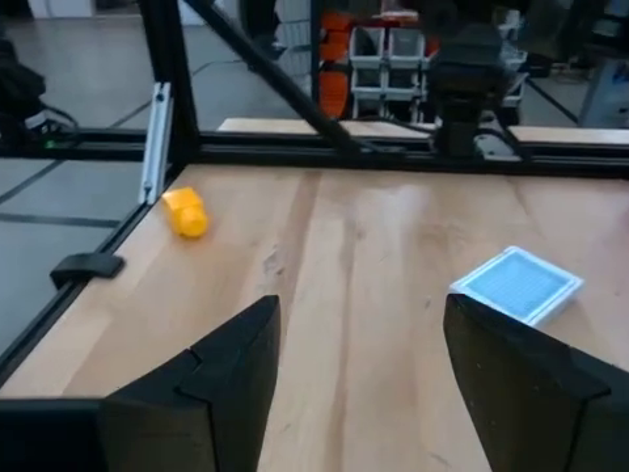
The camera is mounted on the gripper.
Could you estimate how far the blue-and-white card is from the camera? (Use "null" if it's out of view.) 0.3 m
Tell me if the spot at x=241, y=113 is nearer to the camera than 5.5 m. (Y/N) Y
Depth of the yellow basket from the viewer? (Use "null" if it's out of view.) null
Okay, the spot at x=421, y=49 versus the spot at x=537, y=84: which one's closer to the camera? the spot at x=421, y=49
